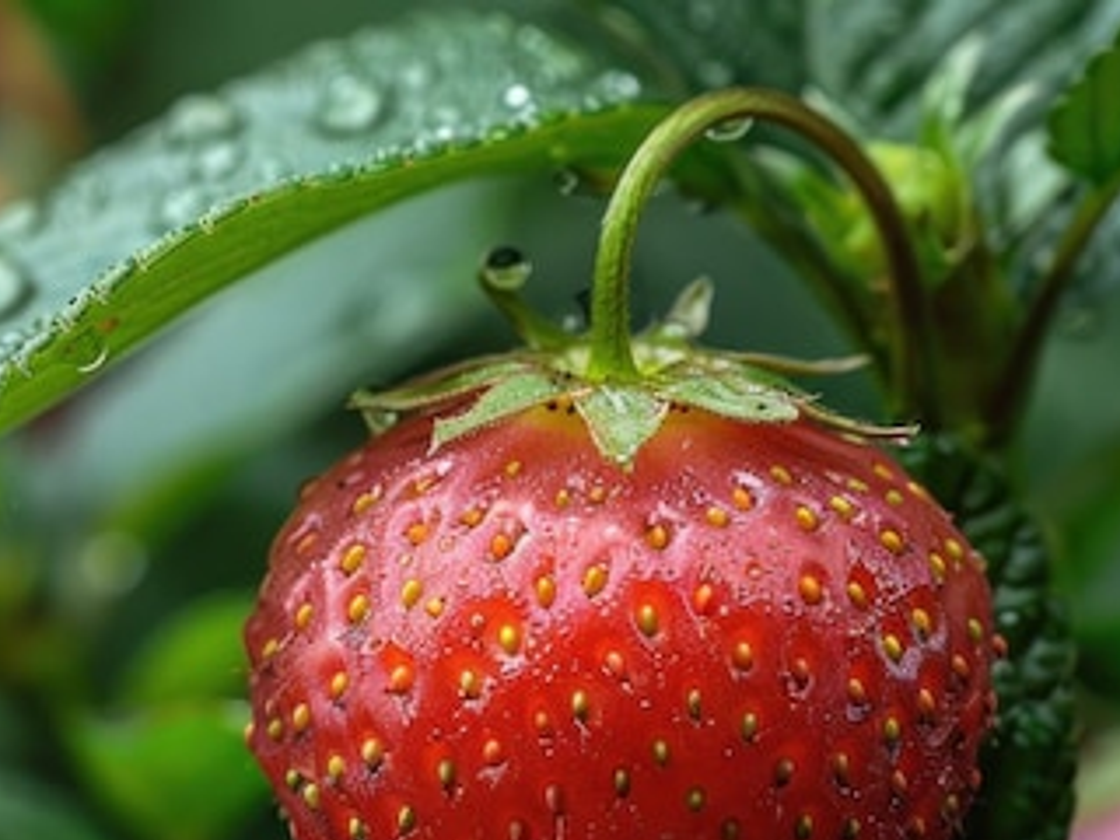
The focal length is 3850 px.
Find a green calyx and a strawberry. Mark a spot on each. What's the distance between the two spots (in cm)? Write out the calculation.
Green calyx: at (666, 348), depth ≈ 19.0 cm
Strawberry: at (624, 712), depth ≈ 17.4 cm
Gap across the image ≈ 1.8 cm
Depth gap = 19.0 - 17.4 = 1.6 cm
Straight-line distance = √(gap across the image² + depth gap²) = √(1.8² + 1.6²) = 2.4 cm
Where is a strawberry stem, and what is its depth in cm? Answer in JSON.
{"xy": [834, 148], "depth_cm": 19.0}
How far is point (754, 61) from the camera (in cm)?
22.1
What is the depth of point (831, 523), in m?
0.181
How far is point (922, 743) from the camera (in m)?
0.181
